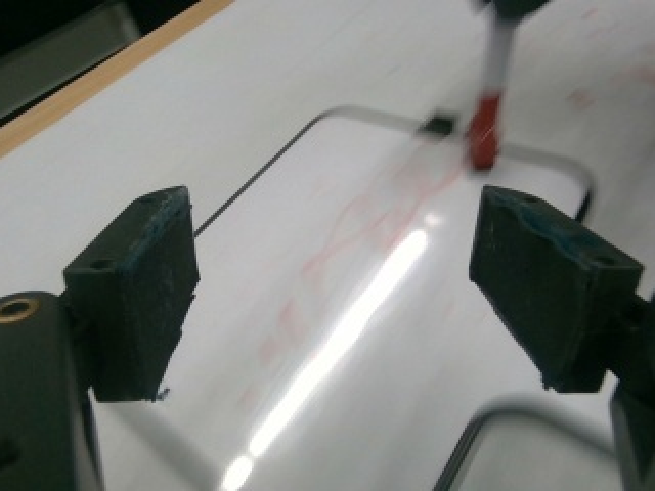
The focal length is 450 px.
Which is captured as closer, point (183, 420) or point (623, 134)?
point (183, 420)

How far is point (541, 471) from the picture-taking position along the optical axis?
142 millimetres

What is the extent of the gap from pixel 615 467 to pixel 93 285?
0.157 metres

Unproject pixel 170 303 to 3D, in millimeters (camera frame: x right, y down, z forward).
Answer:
(-33, 12, 94)

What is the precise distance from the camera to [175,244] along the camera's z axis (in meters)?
0.097

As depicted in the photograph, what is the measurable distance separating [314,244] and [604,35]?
0.804ft

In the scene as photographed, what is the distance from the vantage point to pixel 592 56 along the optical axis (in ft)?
0.928

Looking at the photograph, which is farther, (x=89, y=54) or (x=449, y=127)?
(x=89, y=54)

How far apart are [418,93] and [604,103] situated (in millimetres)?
105

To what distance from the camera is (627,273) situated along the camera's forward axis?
72 millimetres

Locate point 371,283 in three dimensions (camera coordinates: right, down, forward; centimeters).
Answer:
(1.9, 1.7, 19.6)

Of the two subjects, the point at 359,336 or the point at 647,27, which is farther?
the point at 647,27

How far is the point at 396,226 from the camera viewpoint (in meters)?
0.214

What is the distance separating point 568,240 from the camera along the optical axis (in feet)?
0.263

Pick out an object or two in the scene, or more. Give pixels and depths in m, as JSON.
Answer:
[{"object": "board", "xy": [328, 359], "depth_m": 0.176}, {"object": "marker", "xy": [490, 113], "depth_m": 0.208}]

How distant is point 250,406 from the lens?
0.168 metres

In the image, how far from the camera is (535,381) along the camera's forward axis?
158 millimetres

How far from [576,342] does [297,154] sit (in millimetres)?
210
